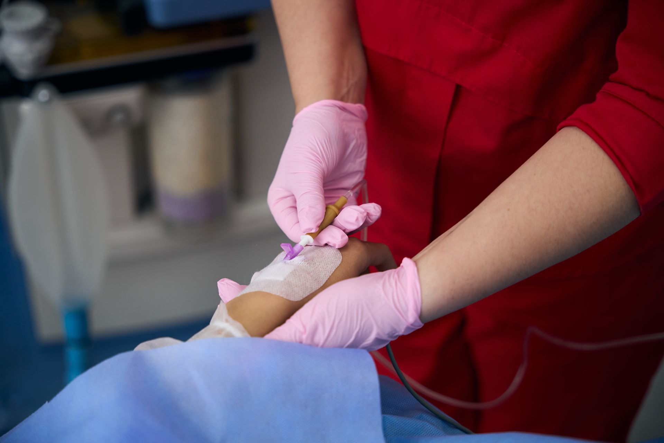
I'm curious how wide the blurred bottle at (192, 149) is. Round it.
~0.13 m

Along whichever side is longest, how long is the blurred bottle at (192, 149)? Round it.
~0.25 m

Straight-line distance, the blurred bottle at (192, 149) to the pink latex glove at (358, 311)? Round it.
~0.68 m

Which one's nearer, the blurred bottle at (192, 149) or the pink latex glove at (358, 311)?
the pink latex glove

